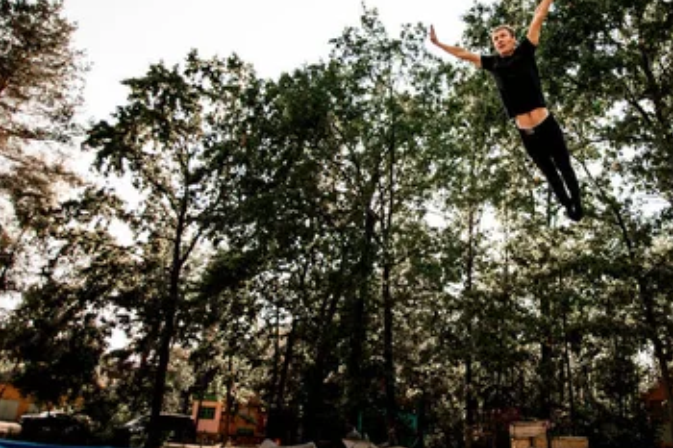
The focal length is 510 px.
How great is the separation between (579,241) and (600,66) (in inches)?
286

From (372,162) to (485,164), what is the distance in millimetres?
3740

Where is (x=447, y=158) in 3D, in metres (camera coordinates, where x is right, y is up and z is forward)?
(3.56, 2.09, 15.93)

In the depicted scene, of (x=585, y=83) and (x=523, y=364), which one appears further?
(x=523, y=364)

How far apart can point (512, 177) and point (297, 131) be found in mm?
6846

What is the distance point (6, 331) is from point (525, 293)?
1660 centimetres

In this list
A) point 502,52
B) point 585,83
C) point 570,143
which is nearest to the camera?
point 502,52

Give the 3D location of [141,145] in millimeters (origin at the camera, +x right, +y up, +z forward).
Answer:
(-5565, 2354, 16360)

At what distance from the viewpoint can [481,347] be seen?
48.6 feet

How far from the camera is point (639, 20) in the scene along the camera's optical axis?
1009cm

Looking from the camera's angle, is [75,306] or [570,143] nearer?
[570,143]

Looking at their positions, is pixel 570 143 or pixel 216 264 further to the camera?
pixel 216 264

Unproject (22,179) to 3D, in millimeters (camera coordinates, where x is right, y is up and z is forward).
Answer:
(-8570, 1279, 16211)

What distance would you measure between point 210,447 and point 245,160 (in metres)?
13.6

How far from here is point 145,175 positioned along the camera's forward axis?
16.4 meters

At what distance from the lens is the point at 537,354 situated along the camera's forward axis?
1936cm

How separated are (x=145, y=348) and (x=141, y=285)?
194cm

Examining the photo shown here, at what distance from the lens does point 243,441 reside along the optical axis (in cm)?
2601

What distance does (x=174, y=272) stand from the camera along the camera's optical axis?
1532cm

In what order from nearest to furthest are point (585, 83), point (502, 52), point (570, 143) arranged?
point (502, 52) < point (585, 83) < point (570, 143)

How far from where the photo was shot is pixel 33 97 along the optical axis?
16548mm

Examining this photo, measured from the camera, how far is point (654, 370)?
23134 millimetres

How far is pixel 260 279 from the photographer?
17463 millimetres
